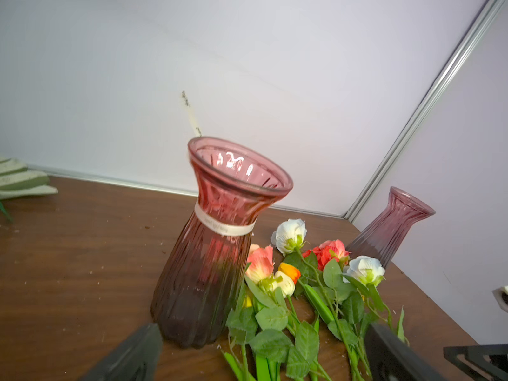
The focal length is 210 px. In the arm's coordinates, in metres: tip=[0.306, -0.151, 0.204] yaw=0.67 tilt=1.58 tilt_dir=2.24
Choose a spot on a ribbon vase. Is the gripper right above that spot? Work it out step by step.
Ribbon vase: pixel (215, 251)
Where the gripper would land: below the picture
Gap right in the picture ≈ -0.024 m
Gap up in the picture ≈ 0.100 m
Picture right, in the arm's axes = (cos(yaw), sin(yaw)) = (cos(0.67), sin(0.67)) = (0.784, 0.621)
Picture up, in the arm's axes = (-sin(yaw), cos(yaw)) = (-0.621, 0.784)
Move = gap right × picture right + gap up × picture up = -0.024 × (0.784, 0.621) + 0.100 × (-0.621, 0.784) = (-0.081, 0.063) m
Goal = tip + move = (0.306, -0.151) + (-0.081, 0.063) = (0.225, -0.088) m
Distance to move = √((-0.081)² + 0.063²) = 0.103 m
Lined up (within 0.02 m)? 0.103 ≥ 0.02, so no
